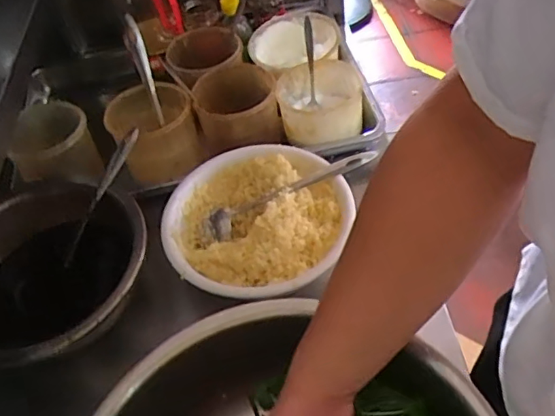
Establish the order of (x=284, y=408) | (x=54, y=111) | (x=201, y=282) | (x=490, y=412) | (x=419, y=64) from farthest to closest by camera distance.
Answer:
(x=419, y=64) → (x=54, y=111) → (x=201, y=282) → (x=490, y=412) → (x=284, y=408)

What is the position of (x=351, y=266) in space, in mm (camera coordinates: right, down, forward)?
(58, 46, 420)

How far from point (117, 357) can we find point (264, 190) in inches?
11.94

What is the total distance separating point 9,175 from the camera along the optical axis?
0.751 metres

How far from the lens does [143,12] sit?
3.100 ft

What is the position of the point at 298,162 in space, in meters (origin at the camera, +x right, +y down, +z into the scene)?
(0.029, -0.063, 0.751)

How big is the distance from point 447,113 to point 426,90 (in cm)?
208.2

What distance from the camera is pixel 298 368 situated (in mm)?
436

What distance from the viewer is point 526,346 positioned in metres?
0.486

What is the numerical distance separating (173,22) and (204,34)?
6.2 centimetres

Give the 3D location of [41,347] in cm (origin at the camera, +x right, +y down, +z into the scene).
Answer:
(-26.1, 15.4, 59.6)

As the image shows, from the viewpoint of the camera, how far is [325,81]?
0.884 metres

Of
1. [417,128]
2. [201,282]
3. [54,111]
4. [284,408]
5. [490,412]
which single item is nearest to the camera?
[417,128]

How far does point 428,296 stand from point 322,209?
0.298m

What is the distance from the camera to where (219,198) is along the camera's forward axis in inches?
30.71

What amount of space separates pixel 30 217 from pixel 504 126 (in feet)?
2.158

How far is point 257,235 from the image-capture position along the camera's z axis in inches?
26.32

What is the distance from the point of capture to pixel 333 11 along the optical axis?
1.101 meters

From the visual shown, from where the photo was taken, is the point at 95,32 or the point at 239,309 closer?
the point at 239,309

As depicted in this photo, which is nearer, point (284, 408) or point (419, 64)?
point (284, 408)

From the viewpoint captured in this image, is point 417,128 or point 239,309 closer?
point 417,128

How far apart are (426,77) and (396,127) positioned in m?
0.335

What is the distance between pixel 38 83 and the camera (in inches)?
41.13
